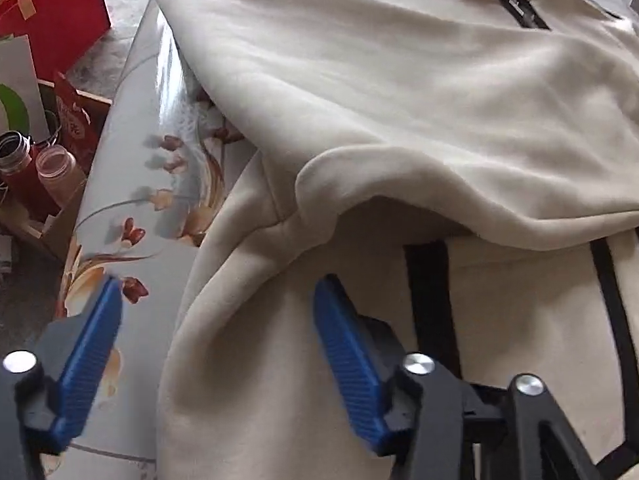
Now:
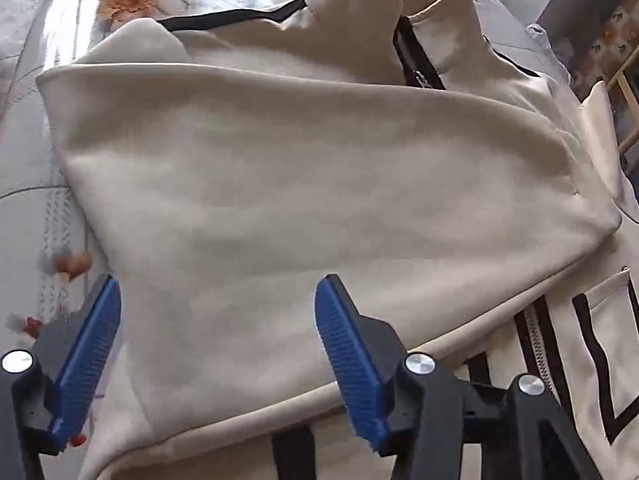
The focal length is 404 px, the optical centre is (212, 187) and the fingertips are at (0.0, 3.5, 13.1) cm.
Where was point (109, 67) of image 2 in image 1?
out of view
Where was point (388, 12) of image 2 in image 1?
out of view
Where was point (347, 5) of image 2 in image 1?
out of view
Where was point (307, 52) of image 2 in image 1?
out of view
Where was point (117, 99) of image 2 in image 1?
[239, 2]
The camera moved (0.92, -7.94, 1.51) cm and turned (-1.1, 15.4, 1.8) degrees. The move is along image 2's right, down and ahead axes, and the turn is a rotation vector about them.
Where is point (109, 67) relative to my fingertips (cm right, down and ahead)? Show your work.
Same point in image 1: out of view, so can't triangulate
Estimated depth ≈ 20.5 cm
Right of the camera ≈ -5.5 cm
Down from the camera ≈ -6.4 cm
Offset = (right, down, depth) − fingertips = (-5.5, -6.4, 20.5) − (0.0, 3.5, 13.1) = (-5.5, -9.9, 7.4) cm
Between the fingers? no
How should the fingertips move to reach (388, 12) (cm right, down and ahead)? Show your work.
Same point in image 1: out of view, so can't triangulate
Estimated depth ≈ 25.1 cm
Right of the camera ≈ 12.7 cm
Down from the camera ≈ -12.5 cm
Offset = (right, down, depth) − fingertips = (12.7, -12.5, 25.1) − (0.0, 3.5, 13.1) = (12.7, -16.0, 12.0) cm
Between the fingers? no
